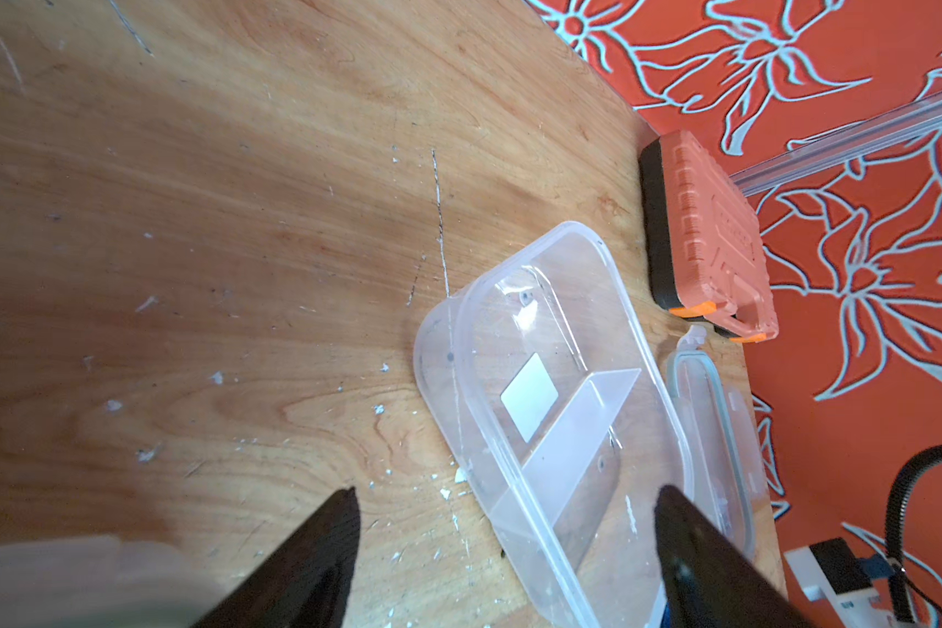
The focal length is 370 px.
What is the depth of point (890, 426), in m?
0.508
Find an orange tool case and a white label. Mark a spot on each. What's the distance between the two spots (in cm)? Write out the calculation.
Orange tool case: at (707, 264), depth: about 37.0 cm
White label: at (531, 395), depth: about 24.5 cm
Gap across the image: about 20.7 cm
Depth gap = 37.0 - 24.5 = 12.5 cm
Distance = sqrt(gap across the image^2 + depth gap^2) = sqrt(20.7^2 + 12.5^2) = 24.2 cm
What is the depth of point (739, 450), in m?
0.480
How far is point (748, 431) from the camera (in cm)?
51.5
